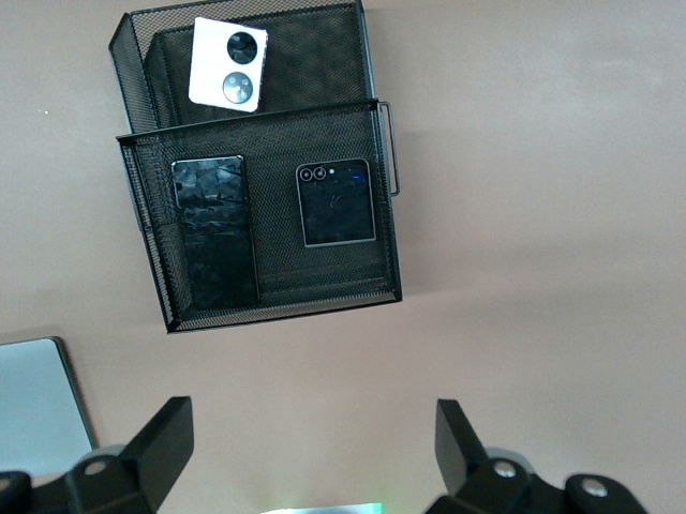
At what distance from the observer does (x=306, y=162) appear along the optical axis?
16.09 inches

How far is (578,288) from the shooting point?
0.59m

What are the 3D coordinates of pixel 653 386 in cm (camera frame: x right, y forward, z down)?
(46.6, 62.2, 19.3)

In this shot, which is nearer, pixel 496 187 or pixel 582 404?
pixel 496 187

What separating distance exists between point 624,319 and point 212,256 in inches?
22.66

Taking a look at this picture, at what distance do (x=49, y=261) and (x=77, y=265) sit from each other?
0.04 meters

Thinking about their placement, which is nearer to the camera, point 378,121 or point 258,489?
point 378,121

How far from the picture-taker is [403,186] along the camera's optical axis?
55.0 centimetres

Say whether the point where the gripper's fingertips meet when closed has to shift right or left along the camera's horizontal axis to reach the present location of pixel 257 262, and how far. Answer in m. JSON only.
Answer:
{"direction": "left", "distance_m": 0.082}

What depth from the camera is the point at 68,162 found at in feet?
1.75

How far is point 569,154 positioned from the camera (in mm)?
545

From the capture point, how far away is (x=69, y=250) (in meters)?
0.56

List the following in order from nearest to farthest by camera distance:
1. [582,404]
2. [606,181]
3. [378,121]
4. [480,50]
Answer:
[378,121] < [480,50] < [606,181] < [582,404]

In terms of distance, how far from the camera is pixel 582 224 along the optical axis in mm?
566

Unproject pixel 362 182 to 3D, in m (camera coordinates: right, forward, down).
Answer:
(0.017, 0.404, -0.074)

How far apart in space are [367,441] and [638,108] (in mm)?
598

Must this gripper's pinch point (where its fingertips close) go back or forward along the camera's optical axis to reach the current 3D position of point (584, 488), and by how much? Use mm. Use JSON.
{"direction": "back", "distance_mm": 68}

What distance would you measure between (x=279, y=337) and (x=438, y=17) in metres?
0.47

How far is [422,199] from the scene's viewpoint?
0.55 meters

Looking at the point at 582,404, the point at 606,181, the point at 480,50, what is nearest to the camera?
the point at 480,50

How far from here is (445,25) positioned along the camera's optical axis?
0.51 metres

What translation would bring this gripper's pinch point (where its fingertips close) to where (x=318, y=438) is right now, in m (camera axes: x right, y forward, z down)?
(-0.030, 0.468, 0.215)

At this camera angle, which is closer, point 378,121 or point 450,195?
point 378,121

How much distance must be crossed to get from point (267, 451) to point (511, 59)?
64.9cm

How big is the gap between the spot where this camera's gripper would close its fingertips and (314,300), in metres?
0.28

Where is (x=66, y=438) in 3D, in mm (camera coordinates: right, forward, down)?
(-417, 614, 269)

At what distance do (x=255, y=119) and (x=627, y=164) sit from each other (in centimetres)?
48.8
